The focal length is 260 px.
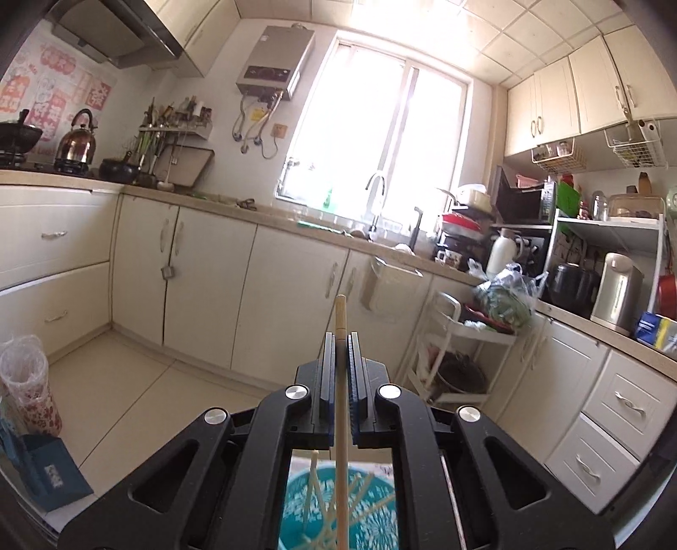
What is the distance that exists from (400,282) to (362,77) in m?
1.51

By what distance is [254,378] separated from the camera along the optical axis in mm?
1098

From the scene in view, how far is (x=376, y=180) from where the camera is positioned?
4.969 feet

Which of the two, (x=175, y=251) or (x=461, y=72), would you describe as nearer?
(x=175, y=251)

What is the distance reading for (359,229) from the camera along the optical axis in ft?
4.98

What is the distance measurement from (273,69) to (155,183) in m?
0.96

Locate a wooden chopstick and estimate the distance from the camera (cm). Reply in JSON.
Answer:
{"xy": [341, 322], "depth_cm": 13.8}

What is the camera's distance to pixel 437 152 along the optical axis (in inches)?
61.34

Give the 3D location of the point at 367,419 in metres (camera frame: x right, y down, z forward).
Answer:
(0.009, 0.044, 0.070)

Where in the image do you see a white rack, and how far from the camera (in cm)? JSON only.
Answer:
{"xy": [457, 351], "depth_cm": 105.0}

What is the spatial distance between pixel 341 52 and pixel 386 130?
73.8cm

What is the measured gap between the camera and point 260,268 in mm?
1000

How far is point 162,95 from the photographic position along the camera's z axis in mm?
1166

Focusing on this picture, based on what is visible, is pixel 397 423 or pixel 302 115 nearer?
pixel 397 423

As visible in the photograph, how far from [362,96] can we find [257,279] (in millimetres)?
1392

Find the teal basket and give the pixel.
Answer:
(375, 516)

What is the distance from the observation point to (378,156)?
1.53m

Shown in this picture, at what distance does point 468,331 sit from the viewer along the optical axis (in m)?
0.80

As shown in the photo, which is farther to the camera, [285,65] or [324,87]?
[324,87]

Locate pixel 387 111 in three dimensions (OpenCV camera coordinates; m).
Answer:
(0.343, -1.110, 1.491)
